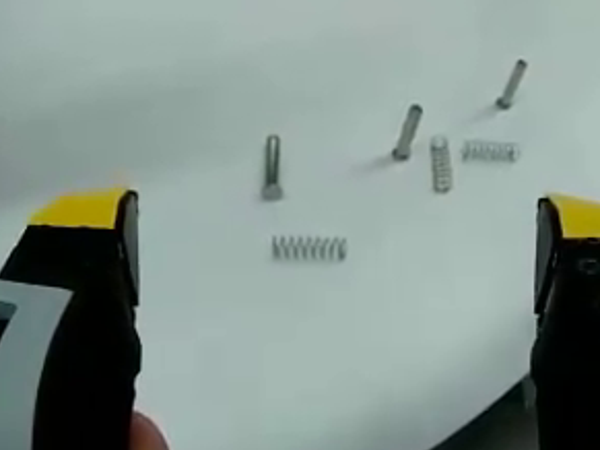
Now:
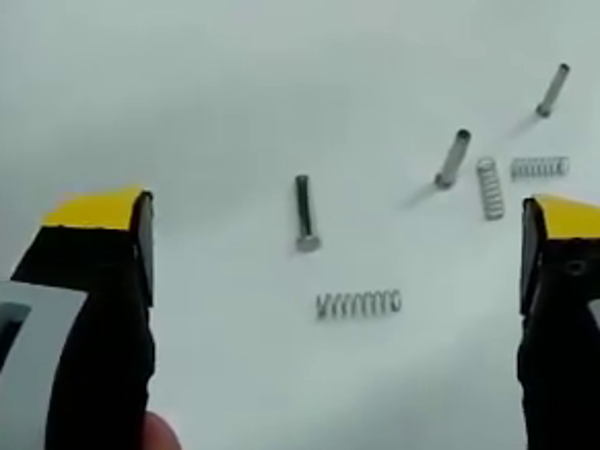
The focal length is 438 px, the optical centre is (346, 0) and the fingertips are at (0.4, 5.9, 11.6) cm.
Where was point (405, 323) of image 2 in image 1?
[351, 270]
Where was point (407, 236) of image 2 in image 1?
[362, 197]
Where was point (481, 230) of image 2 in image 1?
[431, 200]
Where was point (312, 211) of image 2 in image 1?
[279, 167]
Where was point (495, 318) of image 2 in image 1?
[435, 277]
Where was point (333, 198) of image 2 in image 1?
[299, 158]
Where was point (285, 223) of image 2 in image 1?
[254, 175]
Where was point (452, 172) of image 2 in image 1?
[406, 145]
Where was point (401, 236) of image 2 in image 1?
[357, 196]
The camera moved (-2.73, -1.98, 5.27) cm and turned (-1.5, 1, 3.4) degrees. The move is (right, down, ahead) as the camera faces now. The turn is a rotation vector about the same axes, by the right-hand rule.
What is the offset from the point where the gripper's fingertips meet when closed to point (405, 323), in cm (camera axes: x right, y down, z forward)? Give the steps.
In image 1: (351, 270)
Lens distortion: too large to triangulate
Estimated depth ~ 22.0 cm
Right of the camera ~ 3.7 cm
Down from the camera ~ 20.4 cm
Offset = (right, down, depth) - fingertips = (3.7, 20.4, 22.0) - (0.4, 5.9, 11.6) = (3.3, 14.5, 10.4) cm
Is that point where the fingertips would close? no
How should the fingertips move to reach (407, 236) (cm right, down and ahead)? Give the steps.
In image 1: (362, 197)
Lens distortion: too large to triangulate
Estimated depth ~ 27.7 cm
Right of the camera ~ 4.3 cm
Down from the camera ~ 16.7 cm
Offset = (right, down, depth) - fingertips = (4.3, 16.7, 27.7) - (0.4, 5.9, 11.6) = (3.9, 10.8, 16.1) cm
Is that point where the fingertips would close? no
